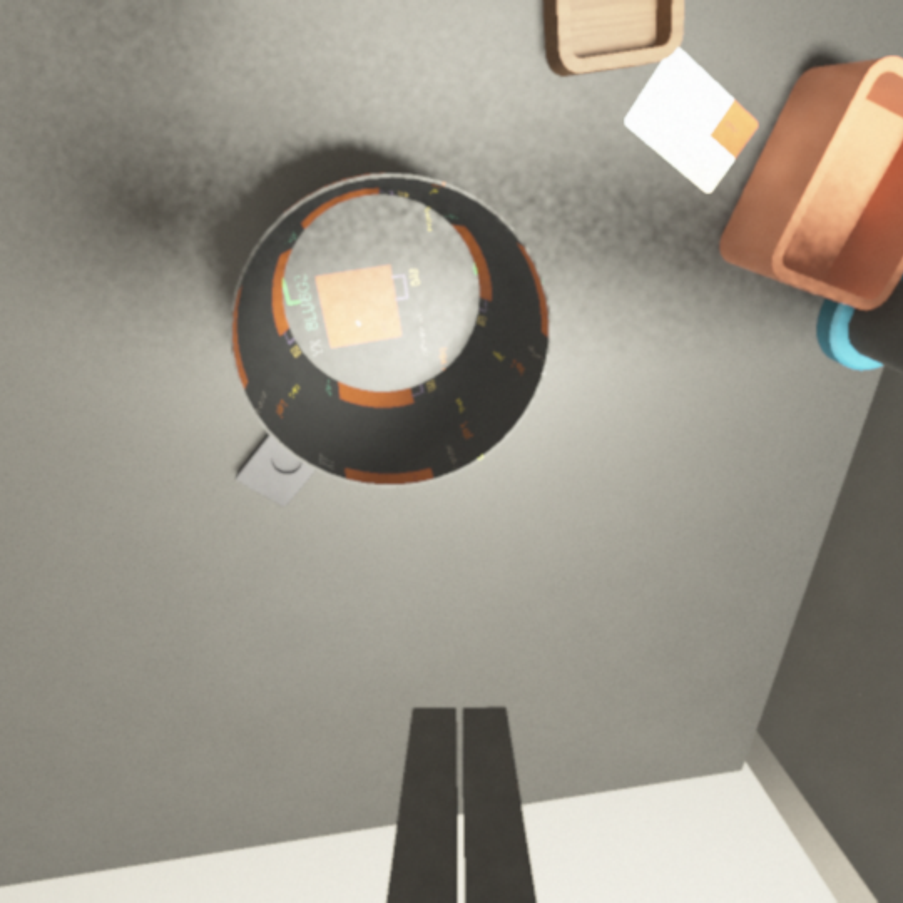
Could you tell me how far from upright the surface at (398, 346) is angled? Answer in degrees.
~90°
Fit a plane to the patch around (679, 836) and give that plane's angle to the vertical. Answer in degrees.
~0°
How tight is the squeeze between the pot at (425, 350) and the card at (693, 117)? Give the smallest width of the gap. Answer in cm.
~13 centimeters
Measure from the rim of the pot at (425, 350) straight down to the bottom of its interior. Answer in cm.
~12 centimeters
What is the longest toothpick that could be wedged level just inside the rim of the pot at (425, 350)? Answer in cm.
~17 centimeters
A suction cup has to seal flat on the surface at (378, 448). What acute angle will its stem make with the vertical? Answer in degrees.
~84°
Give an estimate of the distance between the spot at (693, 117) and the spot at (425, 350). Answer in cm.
~24 centimeters
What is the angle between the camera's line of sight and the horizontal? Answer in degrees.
~61°
